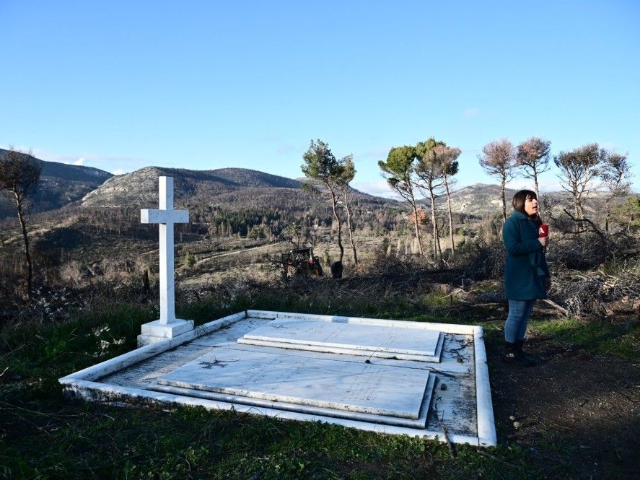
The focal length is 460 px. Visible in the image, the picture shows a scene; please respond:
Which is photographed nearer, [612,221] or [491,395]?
[491,395]

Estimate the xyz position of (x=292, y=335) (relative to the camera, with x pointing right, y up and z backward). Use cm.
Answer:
(-34, -118, -570)

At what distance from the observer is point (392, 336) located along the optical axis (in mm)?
5695

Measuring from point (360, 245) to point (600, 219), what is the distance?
1427 centimetres

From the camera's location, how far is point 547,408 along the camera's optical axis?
12.8 ft

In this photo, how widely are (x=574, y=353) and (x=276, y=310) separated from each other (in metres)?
4.50

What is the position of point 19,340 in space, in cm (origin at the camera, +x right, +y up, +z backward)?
(-375, -125, -564)

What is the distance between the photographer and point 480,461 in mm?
2868

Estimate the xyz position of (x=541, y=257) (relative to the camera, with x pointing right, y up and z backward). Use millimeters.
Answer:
(2311, -181, -4887)

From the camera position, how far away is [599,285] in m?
7.10

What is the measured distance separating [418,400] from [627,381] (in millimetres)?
2355

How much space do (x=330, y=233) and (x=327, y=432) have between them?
1409 inches

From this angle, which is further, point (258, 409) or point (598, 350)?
point (598, 350)

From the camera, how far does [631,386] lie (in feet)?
14.2

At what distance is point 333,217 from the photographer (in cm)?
4455

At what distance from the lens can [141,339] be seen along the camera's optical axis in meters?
5.62

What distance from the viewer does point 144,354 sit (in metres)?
5.02

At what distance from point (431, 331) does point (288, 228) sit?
106ft

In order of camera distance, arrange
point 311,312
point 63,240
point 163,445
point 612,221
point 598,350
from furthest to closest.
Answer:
1. point 63,240
2. point 612,221
3. point 311,312
4. point 598,350
5. point 163,445

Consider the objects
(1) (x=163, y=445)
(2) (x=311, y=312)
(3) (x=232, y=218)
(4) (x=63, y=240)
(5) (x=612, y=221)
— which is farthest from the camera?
(3) (x=232, y=218)

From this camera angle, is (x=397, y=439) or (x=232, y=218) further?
(x=232, y=218)

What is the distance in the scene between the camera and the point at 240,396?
151 inches

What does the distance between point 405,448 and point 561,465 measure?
955 mm
